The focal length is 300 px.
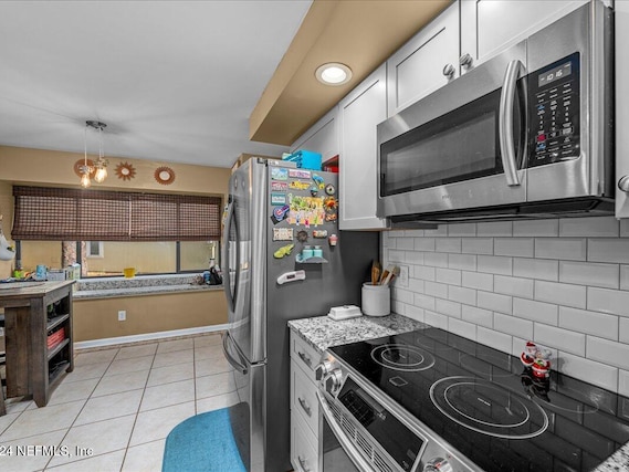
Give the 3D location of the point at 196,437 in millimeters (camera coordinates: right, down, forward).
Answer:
(-793, 1355, 2041)

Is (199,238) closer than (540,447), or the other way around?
(540,447)

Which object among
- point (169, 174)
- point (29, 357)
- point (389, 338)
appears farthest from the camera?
point (169, 174)

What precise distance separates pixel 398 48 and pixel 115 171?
12.5ft

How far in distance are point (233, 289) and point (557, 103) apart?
1770 millimetres

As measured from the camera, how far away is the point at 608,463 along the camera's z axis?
24.1 inches

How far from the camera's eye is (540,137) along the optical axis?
72 cm

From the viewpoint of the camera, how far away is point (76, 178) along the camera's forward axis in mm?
3603

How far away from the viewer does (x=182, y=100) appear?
2.31 m

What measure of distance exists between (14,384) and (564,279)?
3741mm

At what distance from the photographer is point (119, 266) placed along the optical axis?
4.34 m

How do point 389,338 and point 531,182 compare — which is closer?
point 531,182

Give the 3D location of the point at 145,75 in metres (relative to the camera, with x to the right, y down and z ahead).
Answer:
(-1.10, -1.04, 1.98)

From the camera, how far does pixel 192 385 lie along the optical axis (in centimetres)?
277

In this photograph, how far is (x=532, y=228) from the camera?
1113 mm

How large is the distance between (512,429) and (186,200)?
15.0 feet

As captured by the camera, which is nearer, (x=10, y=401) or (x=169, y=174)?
(x=10, y=401)

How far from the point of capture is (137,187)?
392cm

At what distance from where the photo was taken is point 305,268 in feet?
5.80

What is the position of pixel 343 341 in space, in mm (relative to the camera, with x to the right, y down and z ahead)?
(136, 489, 1388)

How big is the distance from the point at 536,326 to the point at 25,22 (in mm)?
2681

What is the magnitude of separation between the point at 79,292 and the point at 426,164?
14.8 feet

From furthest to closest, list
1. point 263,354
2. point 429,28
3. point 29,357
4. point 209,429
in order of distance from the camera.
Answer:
point 29,357
point 209,429
point 263,354
point 429,28
